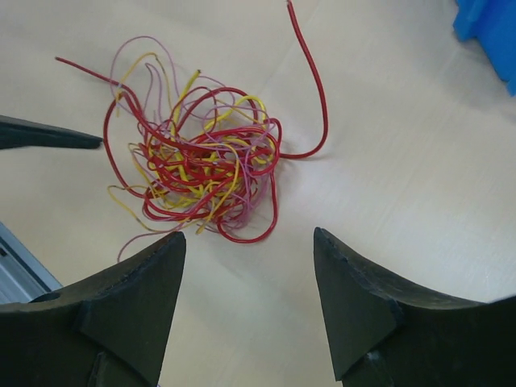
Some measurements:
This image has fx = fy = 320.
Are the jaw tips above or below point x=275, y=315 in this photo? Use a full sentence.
The jaw tips appear above point x=275, y=315 in the photo.

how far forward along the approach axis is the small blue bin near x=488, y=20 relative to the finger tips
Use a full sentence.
The remaining forward travel before the fingers are even with the small blue bin is 13.7 centimeters.

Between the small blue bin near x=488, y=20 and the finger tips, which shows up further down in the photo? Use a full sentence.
The finger tips are further down in the photo.

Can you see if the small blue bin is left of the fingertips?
no

